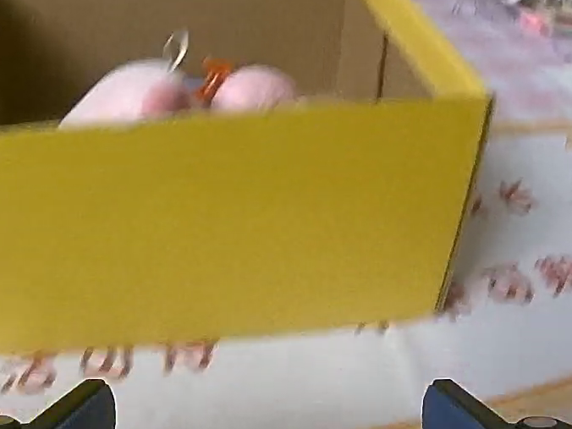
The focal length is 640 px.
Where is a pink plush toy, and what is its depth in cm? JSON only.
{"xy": [252, 88], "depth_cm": 32.7}
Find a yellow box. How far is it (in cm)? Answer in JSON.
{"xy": [13, 233], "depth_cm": 22.2}
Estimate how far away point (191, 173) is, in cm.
21.5
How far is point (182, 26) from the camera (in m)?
0.391
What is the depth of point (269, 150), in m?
0.212
